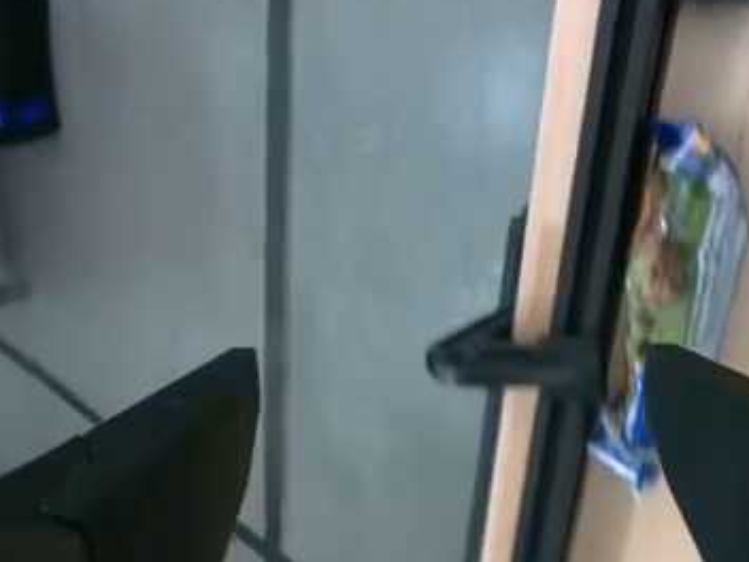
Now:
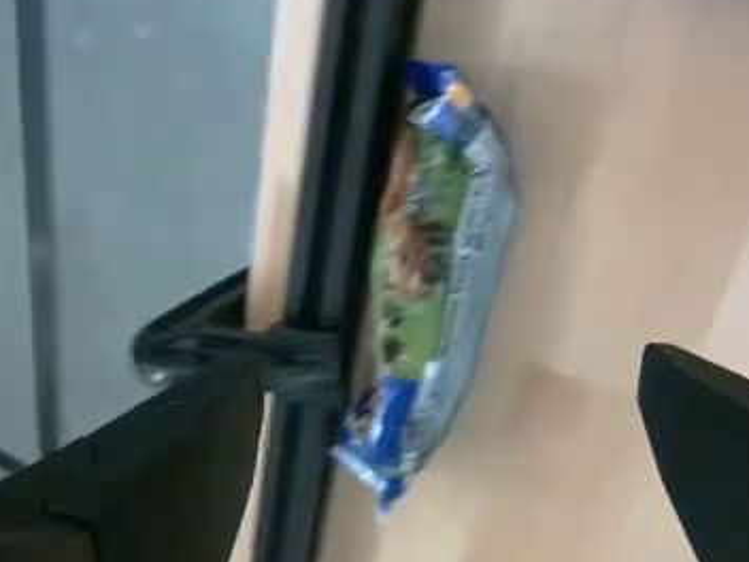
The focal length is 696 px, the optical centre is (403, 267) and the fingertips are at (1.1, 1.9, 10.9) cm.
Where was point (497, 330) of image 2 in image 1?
[737, 332]
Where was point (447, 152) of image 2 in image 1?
[691, 184]
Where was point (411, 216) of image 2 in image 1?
[661, 236]
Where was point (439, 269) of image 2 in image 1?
[685, 280]
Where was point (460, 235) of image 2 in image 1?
[703, 252]
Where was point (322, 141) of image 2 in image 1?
[586, 183]
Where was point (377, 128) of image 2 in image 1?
[630, 173]
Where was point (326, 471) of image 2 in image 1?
[582, 465]
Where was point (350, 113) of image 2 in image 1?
[609, 161]
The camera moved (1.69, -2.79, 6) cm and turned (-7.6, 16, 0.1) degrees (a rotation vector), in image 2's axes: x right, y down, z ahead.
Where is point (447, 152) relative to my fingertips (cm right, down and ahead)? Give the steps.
Same point in image 1: (691, 184)
Lens distortion: small
Corrected for the turn = (691, 184) rotated by (7.6, -16, -0.1) degrees = (486, 97)
Parallax in y = 97 − 152 = -55 px
Pixels from centre = 97 − 267 = -170 px
Depth = (focal length × move down − pixels from centre × move ahead) / parallax = (696 × (-2.79) − (-170) × 6) / (-55) = (-1941.84 − (-1020)) / (-55) = -921.84 / (-55) = 16.8 cm
Right of the camera = (x − centre x) × depth / focal length = (447 − 403) × 16.8 / 696 = 1.1 cm
Down from the camera = (y − centre y) × depth / focal length = (152 − 267) × 16.8 / 696 = -2.8 cm
Offset = (right, down, depth) − fingertips = (1.1, -2.8, 16.8) − (1.1, 1.9, 10.9) = (0.0, -4.7, 5.9) cm
Is that point where the fingertips would close? no
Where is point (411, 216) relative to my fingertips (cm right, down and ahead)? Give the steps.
Same point in image 1: (661, 236)
Lens distortion: small
Corrected for the turn = (661, 236) rotated by (7.6, -16, -0.1) degrees = (458, 146)
Parallax in y = 146 − 216 = -70 px
Pixels from centre = 146 − 267 = -121 px
Depth = (focal length × move down − pixels from centre × move ahead) / parallax = (696 × (-2.79) − (-121) × 6) / (-70) = (-1941.84 − (-726)) / (-70) = -1215.84 / (-70) = 17.4 cm
Right of the camera = (x − centre x) × depth / focal length = (411 − 403) × 17.4 / 696 = 0.2 cm
Down from the camera = (y − centre y) × depth / focal length = (216 − 267) × 17.4 / 696 = -1.3 cm
Offset = (right, down, depth) − fingertips = (0.2, -1.3, 17.4) − (1.1, 1.9, 10.9) = (-0.9, -3.2, 6.5) cm
Is that point where the fingertips would close? no
